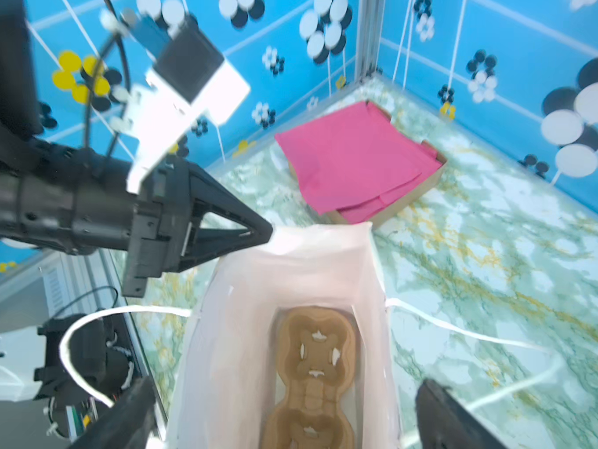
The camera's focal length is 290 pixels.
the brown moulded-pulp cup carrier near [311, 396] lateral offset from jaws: 1.5in right
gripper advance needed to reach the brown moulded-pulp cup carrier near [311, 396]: 7.0in
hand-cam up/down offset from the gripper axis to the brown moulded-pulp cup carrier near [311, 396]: 10.0in down
